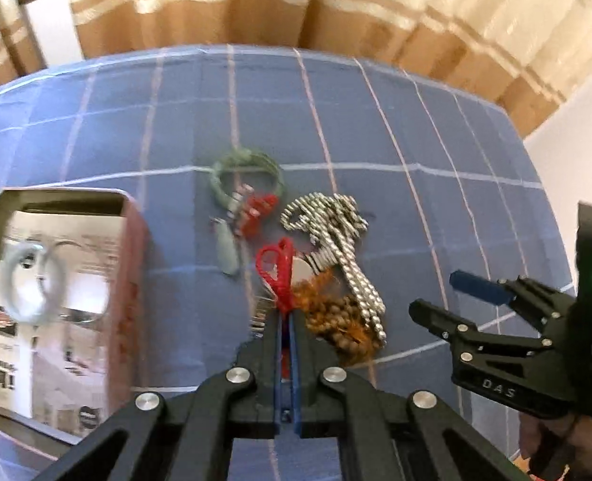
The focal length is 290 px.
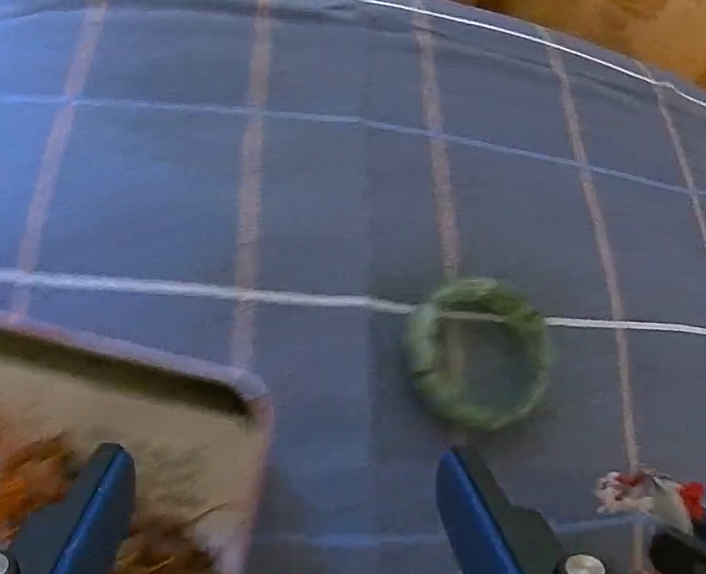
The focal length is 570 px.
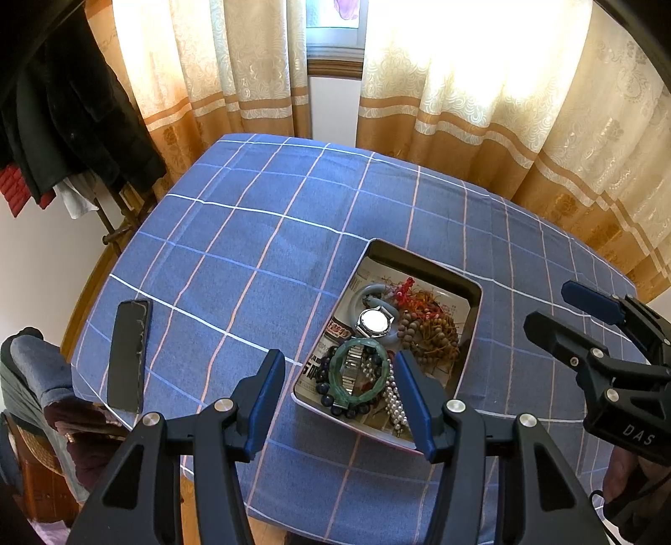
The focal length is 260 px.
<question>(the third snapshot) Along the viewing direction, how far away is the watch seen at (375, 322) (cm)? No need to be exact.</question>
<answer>Approximately 27 cm.</answer>
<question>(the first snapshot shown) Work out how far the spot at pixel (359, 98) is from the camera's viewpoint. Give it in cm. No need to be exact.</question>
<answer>I'd estimate 33 cm.</answer>
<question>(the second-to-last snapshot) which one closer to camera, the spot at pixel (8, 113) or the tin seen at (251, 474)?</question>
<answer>The tin seen at (251, 474).</answer>
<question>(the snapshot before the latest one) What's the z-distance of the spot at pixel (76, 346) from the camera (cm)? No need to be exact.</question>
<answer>About 15 cm.</answer>
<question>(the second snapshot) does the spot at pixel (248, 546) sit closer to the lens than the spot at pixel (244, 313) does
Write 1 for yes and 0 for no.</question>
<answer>1</answer>
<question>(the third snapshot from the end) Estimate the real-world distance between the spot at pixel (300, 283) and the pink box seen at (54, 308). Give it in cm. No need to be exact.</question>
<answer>About 21 cm apart.</answer>
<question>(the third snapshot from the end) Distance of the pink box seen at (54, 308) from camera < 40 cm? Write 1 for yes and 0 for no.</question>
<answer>1</answer>
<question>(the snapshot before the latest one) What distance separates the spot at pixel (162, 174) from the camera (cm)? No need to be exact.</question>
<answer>It's 23 cm away.</answer>
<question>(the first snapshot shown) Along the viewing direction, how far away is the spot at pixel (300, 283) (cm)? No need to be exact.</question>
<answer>Depth: 22 cm.</answer>
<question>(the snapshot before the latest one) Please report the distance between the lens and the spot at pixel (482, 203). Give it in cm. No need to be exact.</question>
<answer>It's 26 cm away.</answer>
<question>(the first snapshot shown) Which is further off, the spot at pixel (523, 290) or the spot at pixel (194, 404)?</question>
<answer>It's the spot at pixel (523, 290).</answer>
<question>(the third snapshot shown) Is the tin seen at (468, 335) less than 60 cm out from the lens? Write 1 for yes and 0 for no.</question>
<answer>1</answer>
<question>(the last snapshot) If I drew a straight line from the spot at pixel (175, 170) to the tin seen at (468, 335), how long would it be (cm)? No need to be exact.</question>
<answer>That's roughly 117 cm.</answer>
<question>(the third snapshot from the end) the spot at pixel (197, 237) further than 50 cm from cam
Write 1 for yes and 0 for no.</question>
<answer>0</answer>
